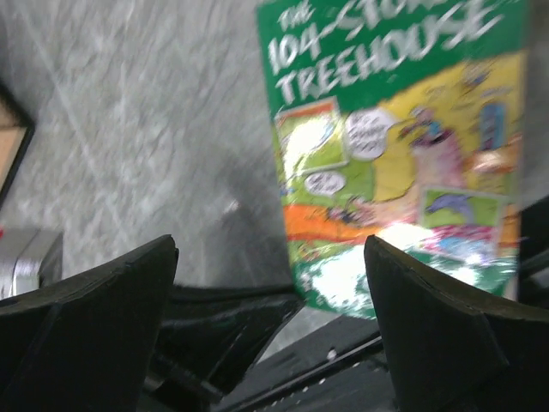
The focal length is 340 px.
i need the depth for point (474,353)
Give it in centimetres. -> Approx. 6.4 cm.
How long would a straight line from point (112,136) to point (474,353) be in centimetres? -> Approx. 31.1 cm.
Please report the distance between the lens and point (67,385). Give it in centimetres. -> Approx. 7.7 cm.
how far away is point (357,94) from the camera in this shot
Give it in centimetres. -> Approx. 18.1 cm.
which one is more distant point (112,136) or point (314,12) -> Point (112,136).
